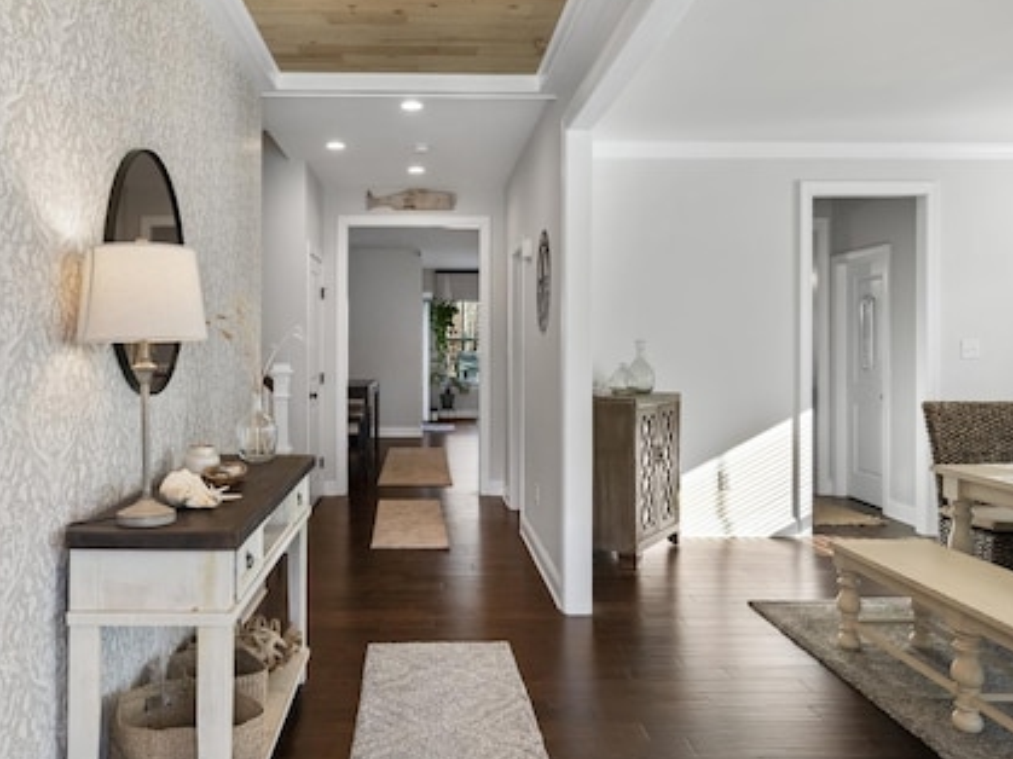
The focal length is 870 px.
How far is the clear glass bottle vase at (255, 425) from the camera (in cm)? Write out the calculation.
Opposite edges: (259, 388), (259, 463)
Physical span ≈ 26.1 cm
Apparent span = 463 − 388 = 75 px
Distance = focal length × physical span / apparent span = 870 × 26.1 / 75 = 302.8 cm
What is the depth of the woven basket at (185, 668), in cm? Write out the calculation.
Opposite edges: (169, 656), (269, 682)
Physical span ≈ 29.4 cm
Apparent span = √((269 − 169)² + (682 − 656)²) = 103 px
Distance = focal length × physical span / apparent span = 870 × 29.4 / 103 = 248.3 cm
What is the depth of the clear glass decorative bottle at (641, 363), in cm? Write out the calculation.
Opposite edges: (636, 340), (647, 393)
Physical span ≈ 32.5 cm
Apparent span = √((647 − 636)² + (393 − 340)²) = 54 px
Distance = focal length × physical span / apparent span = 870 × 32.5 / 54 = 523.6 cm
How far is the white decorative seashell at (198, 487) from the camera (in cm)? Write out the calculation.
Opposite edges: (168, 472), (234, 500)
Physical span ≈ 17.4 cm
Apparent span = √((234 − 168)² + (500 − 472)²) = 72 px
Distance = focal length × physical span / apparent span = 870 × 17.4 / 72 = 210.2 cm
